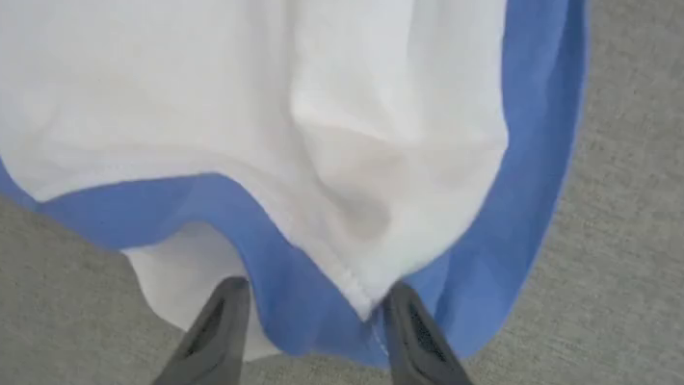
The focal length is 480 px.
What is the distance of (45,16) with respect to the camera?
0.474ft

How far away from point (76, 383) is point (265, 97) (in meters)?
0.11

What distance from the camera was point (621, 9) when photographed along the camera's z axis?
14.3 centimetres

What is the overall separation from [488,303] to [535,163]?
0.04m

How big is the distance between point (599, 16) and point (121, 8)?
0.451ft

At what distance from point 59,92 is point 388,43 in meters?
0.10

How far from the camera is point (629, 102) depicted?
0.14 metres

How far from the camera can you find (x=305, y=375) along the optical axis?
144 millimetres

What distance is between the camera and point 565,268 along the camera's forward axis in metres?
0.14

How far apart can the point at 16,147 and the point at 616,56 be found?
0.18m

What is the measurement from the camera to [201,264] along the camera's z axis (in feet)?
0.45

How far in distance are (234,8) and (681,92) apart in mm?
127

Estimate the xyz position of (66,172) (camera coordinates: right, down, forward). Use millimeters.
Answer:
(-84, -6, 140)

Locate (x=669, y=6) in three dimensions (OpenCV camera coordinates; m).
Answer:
(0.089, -0.051, 0.143)

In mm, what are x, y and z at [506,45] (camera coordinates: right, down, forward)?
(44, -39, 138)

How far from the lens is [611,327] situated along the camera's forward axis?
139mm

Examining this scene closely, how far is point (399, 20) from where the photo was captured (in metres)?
0.13

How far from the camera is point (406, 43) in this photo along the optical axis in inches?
5.09
